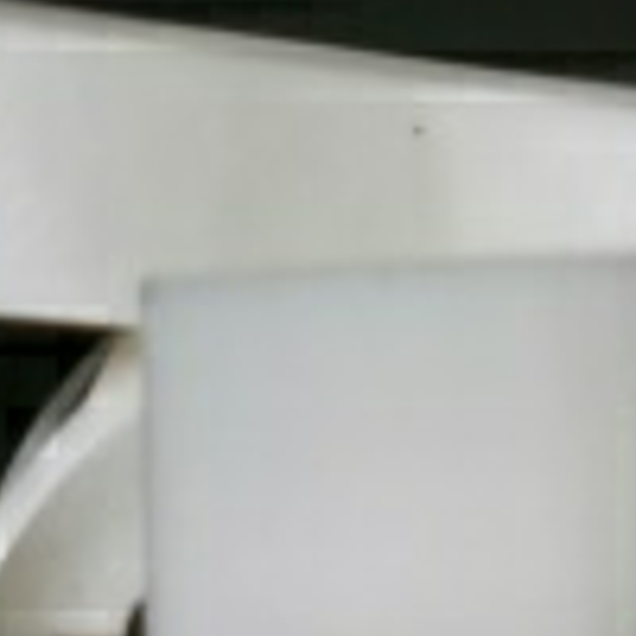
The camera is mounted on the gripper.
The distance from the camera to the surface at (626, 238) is 13.3 centimetres.
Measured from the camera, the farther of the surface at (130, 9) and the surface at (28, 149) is the surface at (130, 9).
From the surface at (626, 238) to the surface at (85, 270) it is 7.0 centimetres.
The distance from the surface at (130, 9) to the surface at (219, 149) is 3.3 centimetres.
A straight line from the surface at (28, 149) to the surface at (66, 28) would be 1.0 centimetres long.
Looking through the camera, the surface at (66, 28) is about 12.3 centimetres away.
